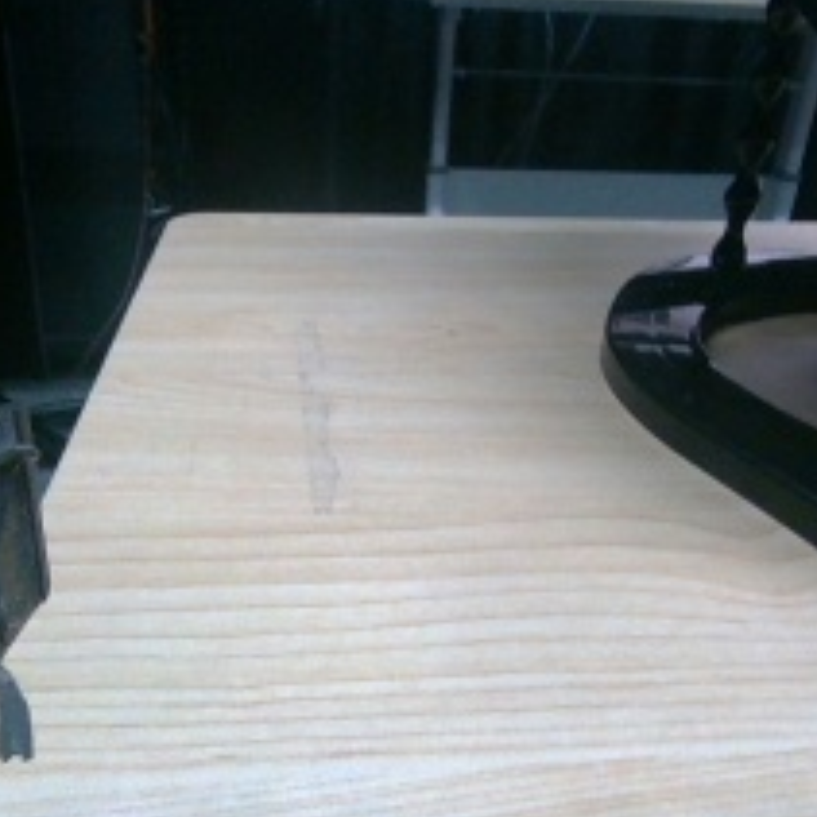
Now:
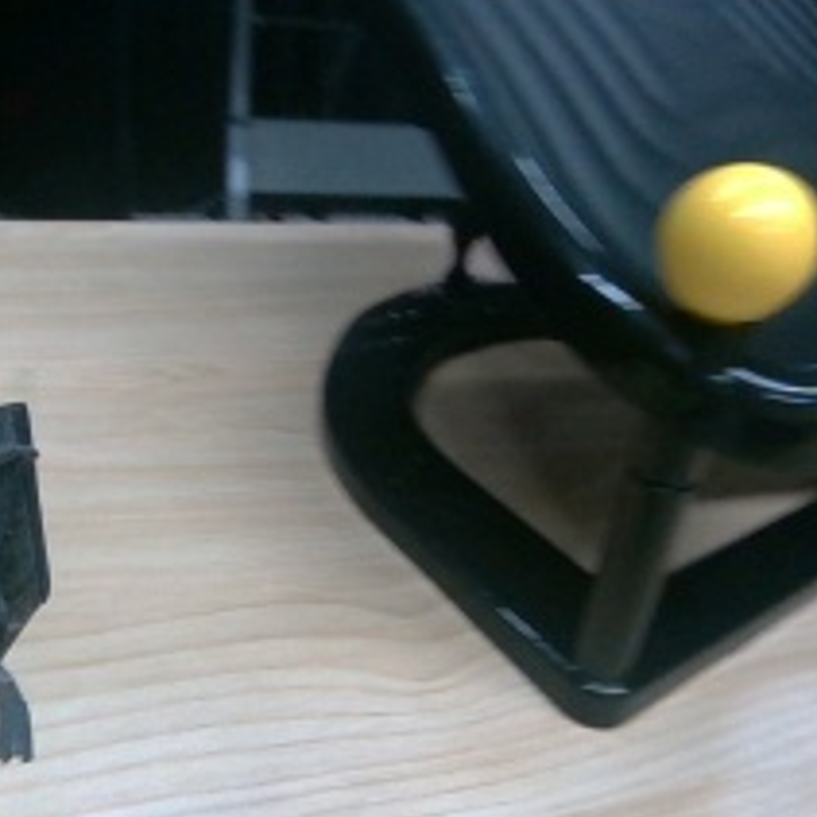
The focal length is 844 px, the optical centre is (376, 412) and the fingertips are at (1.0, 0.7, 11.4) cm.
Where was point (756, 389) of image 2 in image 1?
out of view
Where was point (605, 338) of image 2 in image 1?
out of view
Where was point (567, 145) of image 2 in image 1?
out of view
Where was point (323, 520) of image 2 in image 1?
[630, 452]
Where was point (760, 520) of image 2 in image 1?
out of view
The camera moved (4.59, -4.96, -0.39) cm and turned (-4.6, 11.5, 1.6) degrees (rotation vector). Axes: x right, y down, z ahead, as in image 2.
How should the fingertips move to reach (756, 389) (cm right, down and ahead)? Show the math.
In image 1: out of view, so can't triangulate
Depth by eye ≈ 18.3 cm
Right of the camera = (x - centre x) * depth / focal length = (756 - 376) * 18.3 / 844 = 8.2 cm
Down from the camera = (y - centre y) * depth / focal length = (389 - 412) * 18.3 / 844 = -0.5 cm
From the fingertips = (right, down, depth) - fingertips = (8.2, -0.5, 18.3) - (1.0, 0.7, 11.4) = (7.2, -1.2, 6.9) cm
If I closed now, would that point be between the fingertips? no
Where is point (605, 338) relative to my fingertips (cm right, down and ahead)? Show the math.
In image 1: out of view, so can't triangulate
Depth by eye ≈ 18.7 cm
Right of the camera = (x - centre x) * depth / focal length = (605 - 376) * 18.7 / 844 = 5.1 cm
Down from the camera = (y - centre y) * depth / focal length = (338 - 412) * 18.7 / 844 = -1.6 cm
From the fingertips = (right, down, depth) - fingertips = (5.1, -1.6, 18.7) - (1.0, 0.7, 11.4) = (4.1, -2.3, 7.3) cm
If I closed now, would that point be between the fingertips? no
